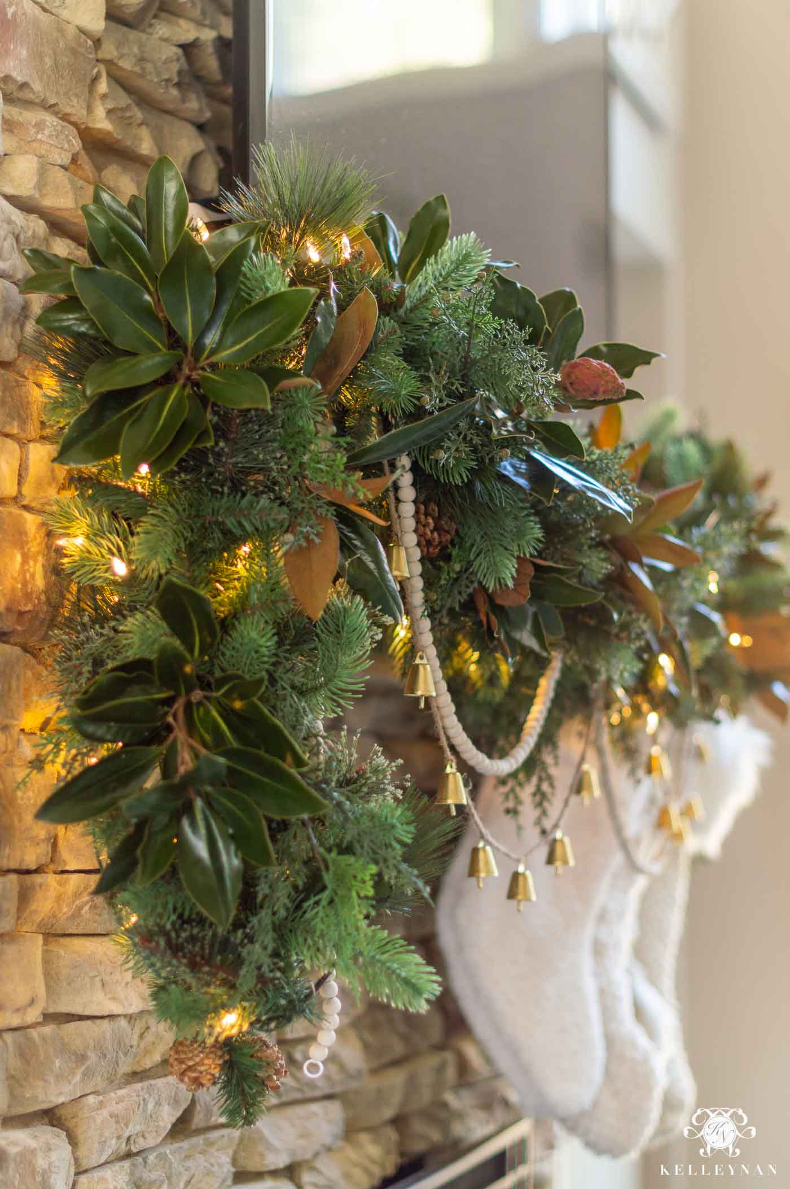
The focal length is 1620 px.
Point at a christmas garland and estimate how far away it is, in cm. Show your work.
Pixel: (301, 573)
Endpoints: (237, 1123), (429, 202)
Size in the image = sqrt((429 - 237)**2 + (1123 - 202)**2) = 941 px
Actual size ~ 72.0 cm
Depth = focal length * actual size / size in the image = 1620 * 72.0 / 941 = 124.0 cm
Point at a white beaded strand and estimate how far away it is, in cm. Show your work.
Pixel: (433, 659)
Endpoints: (399, 459), (513, 770)
Size in the image = sqrt((513 - 399)**2 + (770 - 459)**2) = 331 px
Actual size ~ 28.3 cm
Depth = focal length * actual size / size in the image = 1620 * 28.3 / 331 = 138.5 cm
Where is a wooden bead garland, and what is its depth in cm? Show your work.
Pixel: (325, 1028)
Endpoints: (314, 1076), (334, 971)
Size in the image = sqrt((334 - 314)**2 + (1076 - 971)**2) = 107 px
Actual size ~ 8.3 cm
Depth = focal length * actual size / size in the image = 1620 * 8.3 / 107 = 125.7 cm
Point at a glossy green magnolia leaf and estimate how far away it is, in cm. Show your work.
Pixel: (412, 434)
Endpoints: (348, 464), (477, 403)
Size in the image = sqrt((477 - 348)**2 + (464 - 403)**2) = 143 px
Actual size ~ 10.9 cm
Depth = focal length * actual size / size in the image = 1620 * 10.9 / 143 = 123.5 cm
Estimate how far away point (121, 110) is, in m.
1.447
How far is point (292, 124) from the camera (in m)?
1.476
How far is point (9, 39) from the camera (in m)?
1.316
